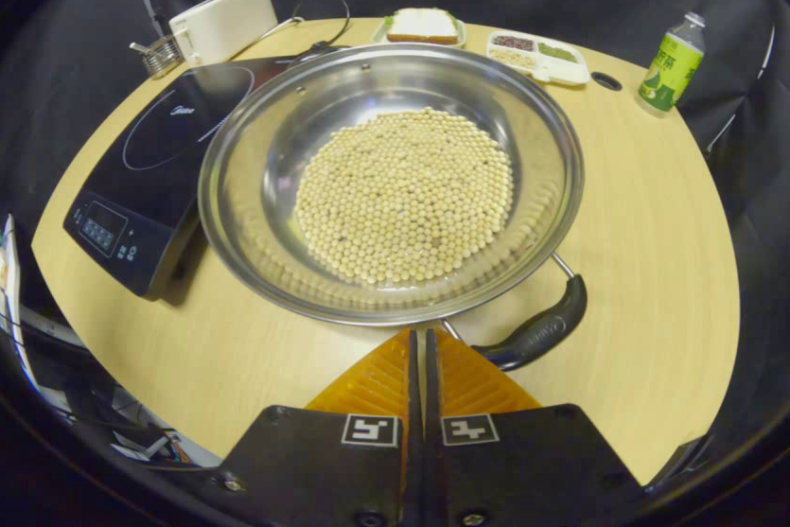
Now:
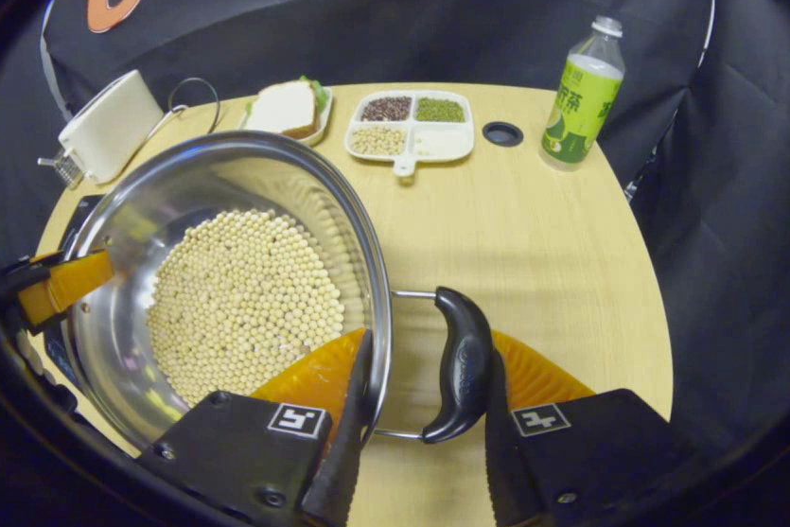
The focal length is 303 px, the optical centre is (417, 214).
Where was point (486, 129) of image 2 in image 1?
[594, 75]
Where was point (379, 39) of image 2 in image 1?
out of view
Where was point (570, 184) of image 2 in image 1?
[660, 126]
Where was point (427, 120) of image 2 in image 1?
[549, 56]
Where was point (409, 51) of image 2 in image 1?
[524, 11]
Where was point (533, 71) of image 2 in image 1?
[623, 50]
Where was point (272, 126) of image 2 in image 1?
[420, 33]
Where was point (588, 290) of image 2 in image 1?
[676, 196]
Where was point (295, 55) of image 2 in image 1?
out of view
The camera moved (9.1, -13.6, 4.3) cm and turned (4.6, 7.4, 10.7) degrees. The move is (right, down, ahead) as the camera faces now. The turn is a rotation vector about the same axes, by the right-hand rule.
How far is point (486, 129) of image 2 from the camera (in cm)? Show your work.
Same point in image 1: (594, 75)
Lens distortion: too large to triangulate
Estimated depth ≈ 39.2 cm
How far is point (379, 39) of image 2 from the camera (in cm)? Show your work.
Same point in image 1: out of view, so can't triangulate
Estimated depth ≈ 50.1 cm
